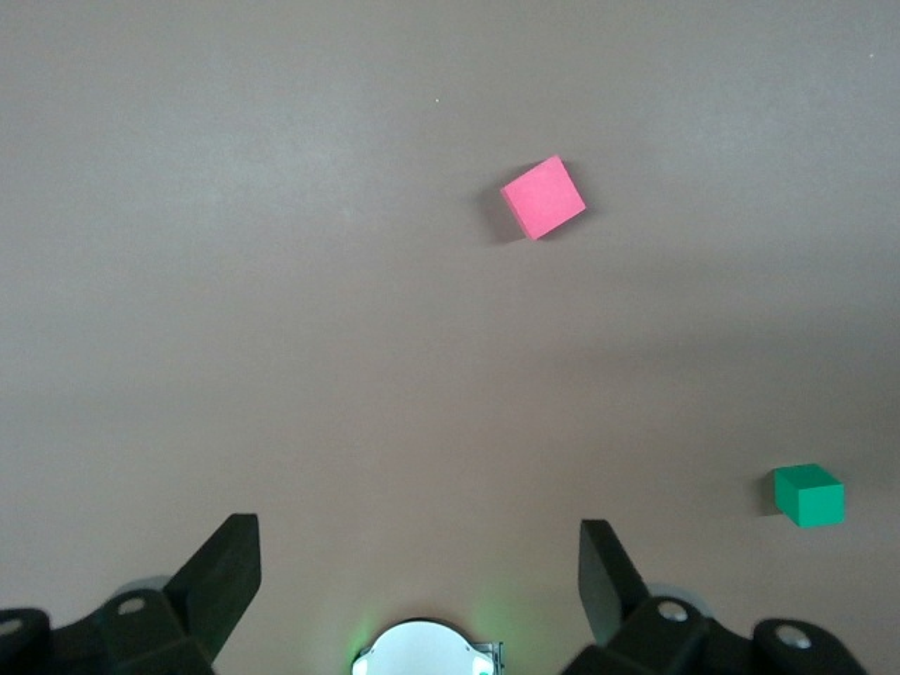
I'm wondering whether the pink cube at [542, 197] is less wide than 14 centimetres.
Yes.
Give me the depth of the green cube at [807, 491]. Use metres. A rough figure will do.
The z-distance from the camera to the green cube at [807, 491] is 0.60 metres.
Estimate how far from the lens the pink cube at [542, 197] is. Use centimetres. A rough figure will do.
The camera is separated from the pink cube at [542, 197] by 53 centimetres.
